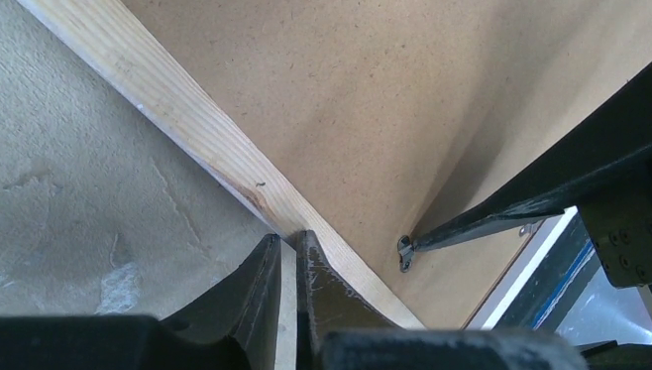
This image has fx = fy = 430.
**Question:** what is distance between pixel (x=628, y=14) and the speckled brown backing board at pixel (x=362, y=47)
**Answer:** Approximately 21cm

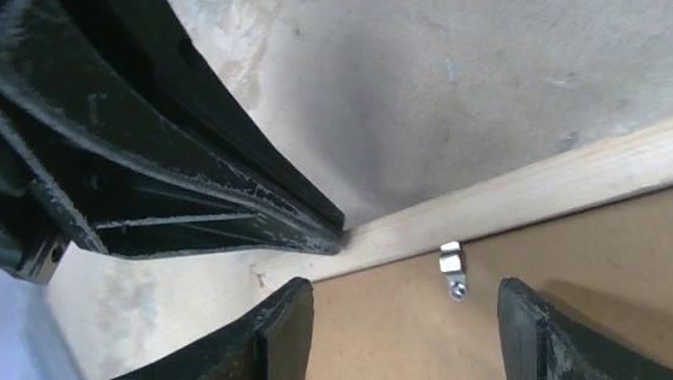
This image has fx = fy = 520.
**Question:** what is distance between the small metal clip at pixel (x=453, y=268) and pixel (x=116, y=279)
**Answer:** Approximately 35cm

